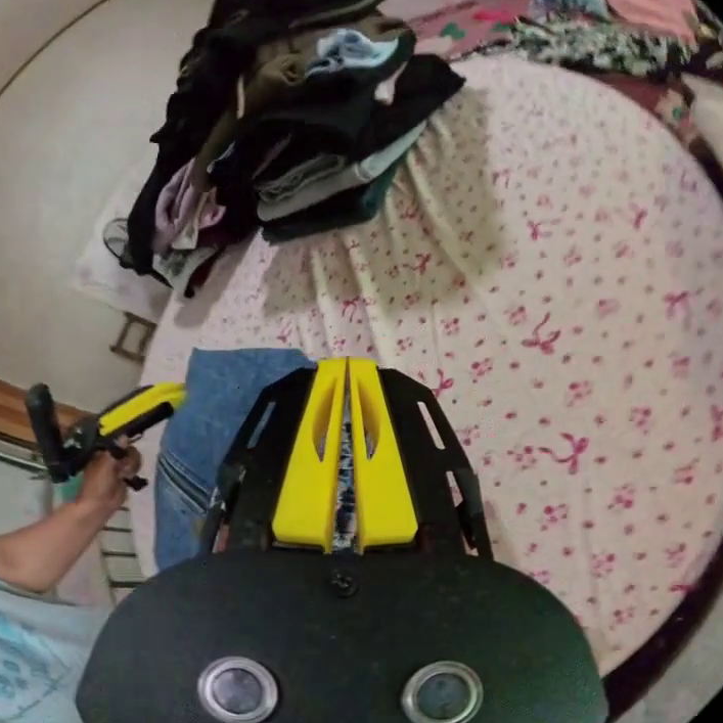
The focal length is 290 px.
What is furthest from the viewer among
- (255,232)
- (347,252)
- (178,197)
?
(255,232)

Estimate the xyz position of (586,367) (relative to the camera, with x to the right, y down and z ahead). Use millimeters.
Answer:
(187, 4, 198)

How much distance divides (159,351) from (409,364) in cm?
98.0

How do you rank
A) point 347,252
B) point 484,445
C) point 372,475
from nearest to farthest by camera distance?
point 372,475, point 484,445, point 347,252

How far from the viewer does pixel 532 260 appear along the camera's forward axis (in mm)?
252

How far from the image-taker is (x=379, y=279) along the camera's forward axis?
14.29 inches

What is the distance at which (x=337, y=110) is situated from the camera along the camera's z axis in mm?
235

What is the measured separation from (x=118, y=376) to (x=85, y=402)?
38.9cm

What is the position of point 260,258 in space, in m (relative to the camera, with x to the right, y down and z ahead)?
(-0.228, -0.237, 0.605)

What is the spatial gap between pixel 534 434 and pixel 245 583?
234mm

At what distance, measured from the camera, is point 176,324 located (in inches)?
33.34

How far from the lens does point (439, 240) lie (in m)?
0.327

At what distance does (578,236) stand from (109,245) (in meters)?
2.207

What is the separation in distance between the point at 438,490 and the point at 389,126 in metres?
0.466

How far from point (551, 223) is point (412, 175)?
238mm

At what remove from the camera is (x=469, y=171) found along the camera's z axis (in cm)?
33.2

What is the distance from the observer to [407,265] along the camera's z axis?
34.5cm

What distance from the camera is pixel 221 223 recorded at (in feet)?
2.019

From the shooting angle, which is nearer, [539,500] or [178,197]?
[539,500]

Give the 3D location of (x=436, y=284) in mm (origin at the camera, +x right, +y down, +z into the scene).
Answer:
(84, -86, 311)

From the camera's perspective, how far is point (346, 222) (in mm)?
436

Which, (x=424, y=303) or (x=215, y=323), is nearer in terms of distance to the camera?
(x=424, y=303)

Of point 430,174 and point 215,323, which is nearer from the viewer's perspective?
point 430,174
